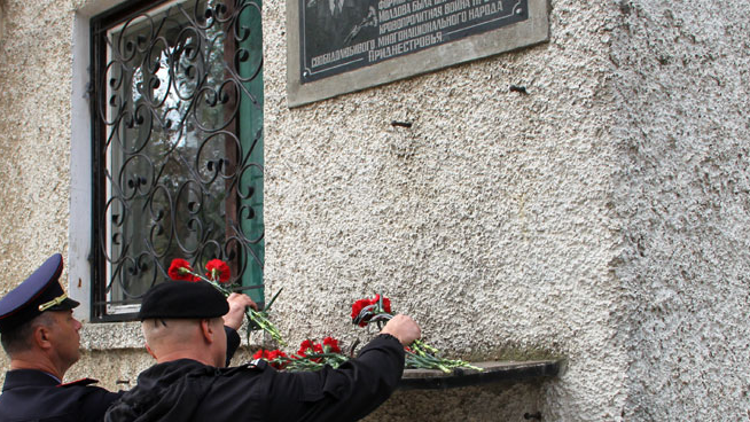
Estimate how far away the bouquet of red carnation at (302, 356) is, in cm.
275.0
